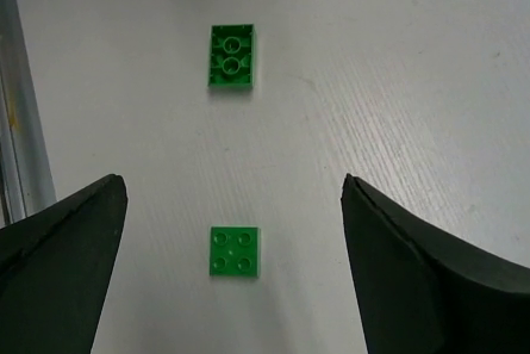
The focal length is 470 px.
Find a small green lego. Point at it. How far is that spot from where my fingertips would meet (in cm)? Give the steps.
Where the fingertips would meet: at (233, 187), depth ≈ 14.9 cm
Small green lego: at (232, 244), depth ≈ 30.7 cm
Ahead = object depth - fingertip depth = 30.7 - 14.9 = 15.8 cm
Right of the fingertips ≈ -0.7 cm
Down from the fingertips ≈ 5.5 cm
Straight-line distance = sqrt(ahead^2 + right^2 + down^2) = sqrt(15.8^2 + (-0.7)^2 + 5.5^2) = 16.7 cm
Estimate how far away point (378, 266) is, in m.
0.110
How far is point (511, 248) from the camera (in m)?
0.301
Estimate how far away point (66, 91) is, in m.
0.372
